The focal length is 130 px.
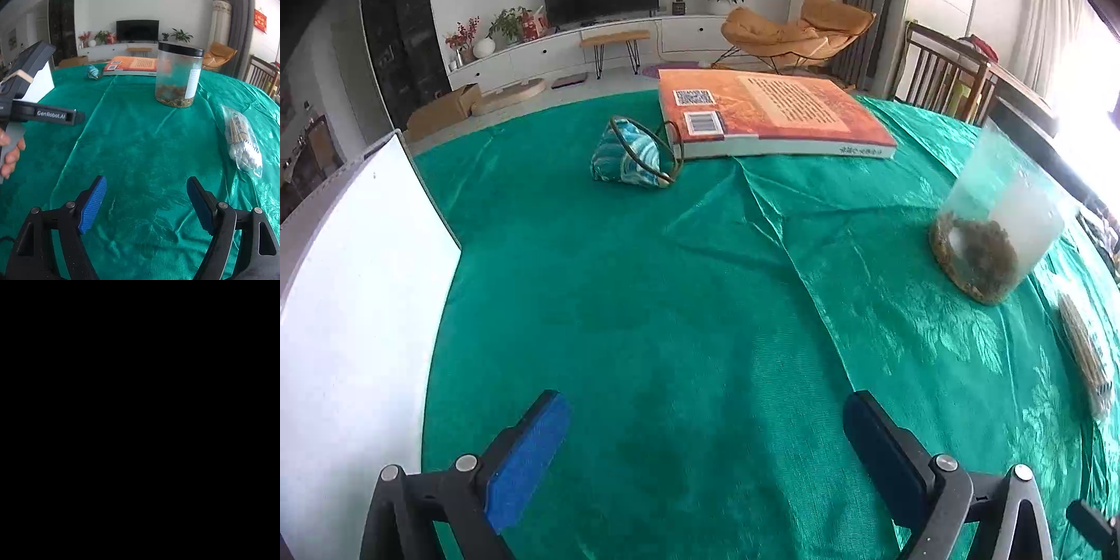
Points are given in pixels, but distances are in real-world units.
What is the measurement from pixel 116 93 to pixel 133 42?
2.71 metres

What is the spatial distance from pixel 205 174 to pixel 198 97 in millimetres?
198

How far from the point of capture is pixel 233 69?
1696 mm

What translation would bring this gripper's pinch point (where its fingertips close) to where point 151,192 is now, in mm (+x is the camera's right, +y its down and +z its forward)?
(5, 16, 2)

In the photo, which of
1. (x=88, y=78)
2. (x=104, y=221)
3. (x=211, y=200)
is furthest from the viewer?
(x=88, y=78)

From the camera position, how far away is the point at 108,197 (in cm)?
12.6

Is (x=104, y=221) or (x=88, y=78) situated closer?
(x=104, y=221)

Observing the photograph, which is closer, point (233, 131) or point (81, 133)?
point (233, 131)

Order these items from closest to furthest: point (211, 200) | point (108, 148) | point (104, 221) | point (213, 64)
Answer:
point (211, 200) < point (104, 221) < point (108, 148) < point (213, 64)

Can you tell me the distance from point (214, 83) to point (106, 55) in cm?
273.7

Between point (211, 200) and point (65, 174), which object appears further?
point (65, 174)

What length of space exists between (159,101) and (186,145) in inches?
4.40

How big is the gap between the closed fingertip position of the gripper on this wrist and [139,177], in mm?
17

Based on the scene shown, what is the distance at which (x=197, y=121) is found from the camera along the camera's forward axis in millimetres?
212

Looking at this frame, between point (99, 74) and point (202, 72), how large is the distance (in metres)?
0.39

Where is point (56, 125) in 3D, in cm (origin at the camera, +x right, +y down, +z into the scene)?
(-15.4, -2.7, 20.9)

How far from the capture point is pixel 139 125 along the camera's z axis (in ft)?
0.67

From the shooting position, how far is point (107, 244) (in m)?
0.09

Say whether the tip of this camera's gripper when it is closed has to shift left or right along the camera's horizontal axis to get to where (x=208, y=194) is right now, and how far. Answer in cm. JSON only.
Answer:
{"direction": "right", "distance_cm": 4.1}

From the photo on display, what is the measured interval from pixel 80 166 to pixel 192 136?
161 millimetres

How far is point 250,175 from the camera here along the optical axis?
5.24 inches

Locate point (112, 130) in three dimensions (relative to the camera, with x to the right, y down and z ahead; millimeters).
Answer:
(-41, -13, 196)

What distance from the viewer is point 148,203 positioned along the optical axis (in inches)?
4.82

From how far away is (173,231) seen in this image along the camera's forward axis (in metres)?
0.10

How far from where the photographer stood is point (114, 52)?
228.2 centimetres

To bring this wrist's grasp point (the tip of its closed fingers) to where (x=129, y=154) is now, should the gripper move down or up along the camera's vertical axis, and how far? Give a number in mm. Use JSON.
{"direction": "up", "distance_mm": 20}

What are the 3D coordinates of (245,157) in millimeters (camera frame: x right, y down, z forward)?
(131, 21, 127)
